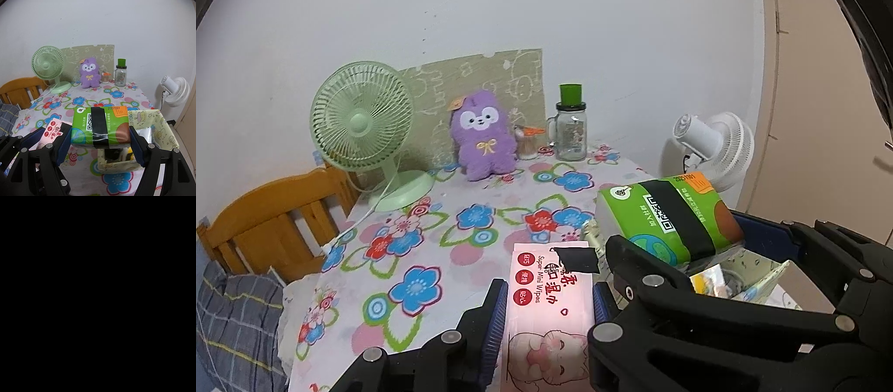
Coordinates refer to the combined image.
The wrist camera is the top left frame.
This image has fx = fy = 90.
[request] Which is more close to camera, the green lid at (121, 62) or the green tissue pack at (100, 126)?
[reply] the green tissue pack
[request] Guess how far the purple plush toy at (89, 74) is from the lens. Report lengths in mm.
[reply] 583 millimetres
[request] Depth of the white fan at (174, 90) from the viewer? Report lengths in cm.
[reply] 57.9 centimetres
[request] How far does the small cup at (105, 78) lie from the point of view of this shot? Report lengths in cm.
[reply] 64.1 centimetres
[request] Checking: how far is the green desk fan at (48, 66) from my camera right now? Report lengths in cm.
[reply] 43.1 centimetres
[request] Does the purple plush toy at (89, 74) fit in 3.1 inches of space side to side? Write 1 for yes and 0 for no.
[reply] 0
